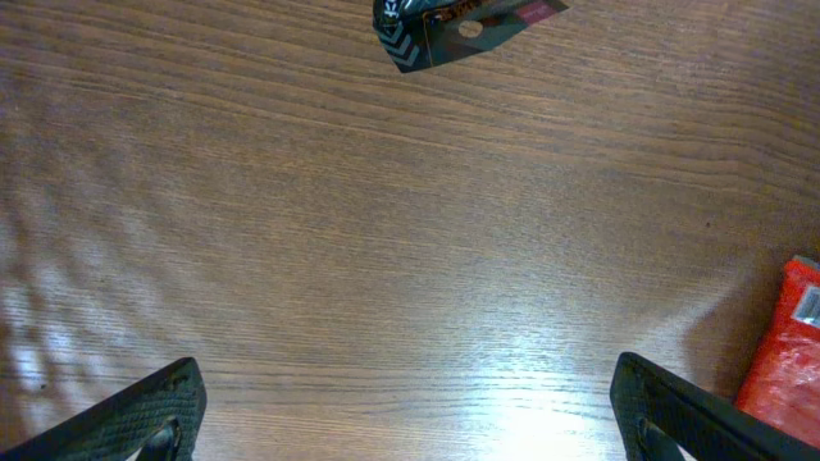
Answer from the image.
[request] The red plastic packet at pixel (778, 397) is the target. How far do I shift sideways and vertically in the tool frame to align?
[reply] Right 24 centimeters / down 14 centimeters
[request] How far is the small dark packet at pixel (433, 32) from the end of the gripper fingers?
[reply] Around 14 centimeters
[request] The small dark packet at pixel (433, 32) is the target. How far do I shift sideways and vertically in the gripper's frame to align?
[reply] Right 1 centimeter / up 7 centimeters
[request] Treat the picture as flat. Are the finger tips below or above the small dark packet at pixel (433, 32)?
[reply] Below
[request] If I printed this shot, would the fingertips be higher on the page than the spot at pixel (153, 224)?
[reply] No
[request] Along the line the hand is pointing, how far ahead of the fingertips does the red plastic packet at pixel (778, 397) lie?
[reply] Around 12 centimeters
